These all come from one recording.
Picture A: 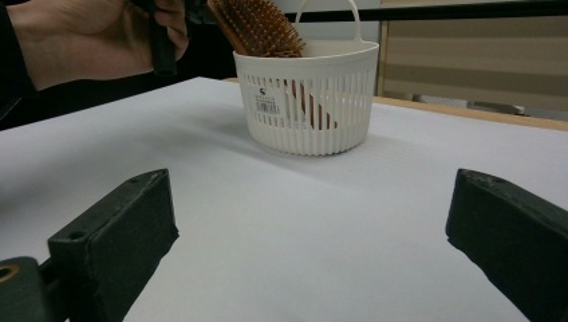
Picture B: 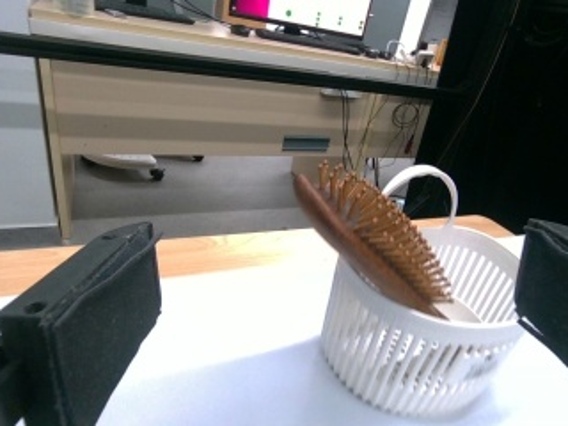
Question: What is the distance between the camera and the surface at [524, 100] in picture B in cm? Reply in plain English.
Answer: The distance from the camera to the surface at [524, 100] in picture B is 135.3 cm.

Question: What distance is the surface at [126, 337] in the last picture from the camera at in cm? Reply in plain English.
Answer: Measured from the camera, the surface at [126, 337] in the last picture is 7.7 cm away.

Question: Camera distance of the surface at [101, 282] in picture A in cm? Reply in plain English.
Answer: The surface at [101, 282] in picture A is at a depth of 5.8 cm.

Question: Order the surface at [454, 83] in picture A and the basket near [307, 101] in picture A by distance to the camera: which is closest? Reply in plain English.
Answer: Weighing the surface at [454, 83] in picture A against the basket near [307, 101] in picture A for camera distance, the nearer is the basket near [307, 101] in picture A.

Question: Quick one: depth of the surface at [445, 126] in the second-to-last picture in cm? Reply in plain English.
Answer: The distance between the camera and the surface at [445, 126] in the second-to-last picture comes out to 35.4 cm.

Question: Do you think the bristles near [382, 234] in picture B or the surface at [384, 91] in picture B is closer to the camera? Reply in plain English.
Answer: Between the surface at [384, 91] in picture B and the bristles near [382, 234] in picture B, the nearer to the camera turns out to be the bristles near [382, 234] in picture B.

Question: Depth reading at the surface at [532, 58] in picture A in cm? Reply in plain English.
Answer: The range from the camera to the surface at [532, 58] in picture A is 107.9 cm.

